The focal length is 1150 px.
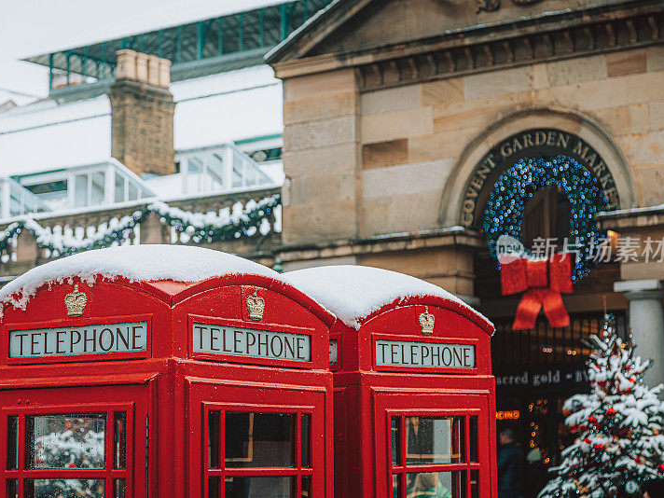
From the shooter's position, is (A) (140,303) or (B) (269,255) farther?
(B) (269,255)

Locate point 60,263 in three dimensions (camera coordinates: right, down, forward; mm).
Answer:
(-1429, 76, 6021)

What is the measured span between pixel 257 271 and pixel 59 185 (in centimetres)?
2147

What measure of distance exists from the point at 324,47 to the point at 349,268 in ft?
33.3

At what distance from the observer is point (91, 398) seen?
224 inches

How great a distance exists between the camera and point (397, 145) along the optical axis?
17.3 m

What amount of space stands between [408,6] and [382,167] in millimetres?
2450

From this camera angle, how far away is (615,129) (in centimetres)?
1561

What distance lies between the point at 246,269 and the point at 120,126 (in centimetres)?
1950

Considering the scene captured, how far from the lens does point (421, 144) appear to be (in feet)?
56.1

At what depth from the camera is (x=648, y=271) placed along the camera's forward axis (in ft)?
49.7

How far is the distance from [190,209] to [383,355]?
1320cm

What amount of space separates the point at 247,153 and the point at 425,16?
811 centimetres

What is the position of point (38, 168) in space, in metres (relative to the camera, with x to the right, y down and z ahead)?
(-6.90, -1.90, 26.94)

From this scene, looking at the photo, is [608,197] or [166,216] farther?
[166,216]

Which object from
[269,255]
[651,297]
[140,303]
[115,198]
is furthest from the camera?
[115,198]

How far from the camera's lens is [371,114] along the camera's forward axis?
1756cm

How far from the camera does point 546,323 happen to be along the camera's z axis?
1847cm

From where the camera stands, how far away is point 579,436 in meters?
14.3

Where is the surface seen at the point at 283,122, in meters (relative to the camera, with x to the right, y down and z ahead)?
(-0.76, -2.00, 18.12)

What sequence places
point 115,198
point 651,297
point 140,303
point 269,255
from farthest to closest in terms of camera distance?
point 115,198
point 269,255
point 651,297
point 140,303

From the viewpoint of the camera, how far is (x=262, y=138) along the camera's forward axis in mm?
23982

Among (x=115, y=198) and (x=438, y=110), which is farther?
(x=115, y=198)
